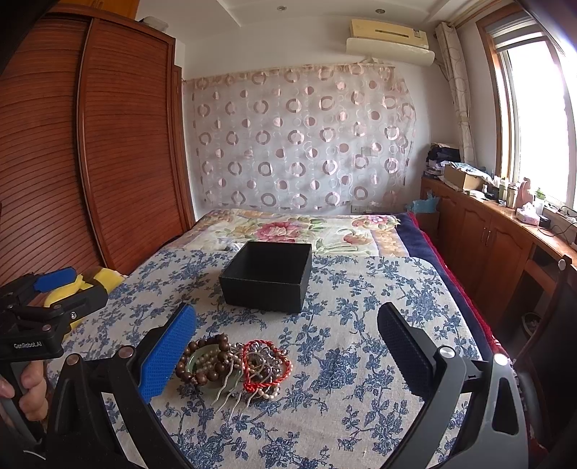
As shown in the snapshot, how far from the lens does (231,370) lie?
0.696 feet

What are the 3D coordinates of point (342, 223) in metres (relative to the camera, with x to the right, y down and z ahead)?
(0.355, -0.130, 1.394)

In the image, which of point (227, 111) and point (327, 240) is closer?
point (327, 240)

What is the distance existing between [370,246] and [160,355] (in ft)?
3.739

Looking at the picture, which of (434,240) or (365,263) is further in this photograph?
(434,240)

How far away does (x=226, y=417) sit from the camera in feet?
0.583

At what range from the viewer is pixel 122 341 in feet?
0.854

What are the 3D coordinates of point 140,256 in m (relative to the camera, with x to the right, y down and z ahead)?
(-0.796, 0.070, 1.011)

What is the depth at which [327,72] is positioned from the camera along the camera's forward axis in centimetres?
163.6

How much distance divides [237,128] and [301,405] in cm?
230.3

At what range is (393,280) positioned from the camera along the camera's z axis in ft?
1.249

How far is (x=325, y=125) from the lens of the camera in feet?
6.168

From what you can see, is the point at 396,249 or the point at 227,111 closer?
the point at 396,249

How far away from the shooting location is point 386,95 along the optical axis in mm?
1626

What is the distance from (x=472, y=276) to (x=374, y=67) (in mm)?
2006

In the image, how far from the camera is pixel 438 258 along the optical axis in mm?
936

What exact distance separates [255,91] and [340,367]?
2312 millimetres

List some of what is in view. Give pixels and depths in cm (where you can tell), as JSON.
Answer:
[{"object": "silver hair comb", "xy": [232, 392], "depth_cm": 20.7}, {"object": "red cord bracelet", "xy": [265, 364]}, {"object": "brown wooden bead bracelet", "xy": [202, 361]}]
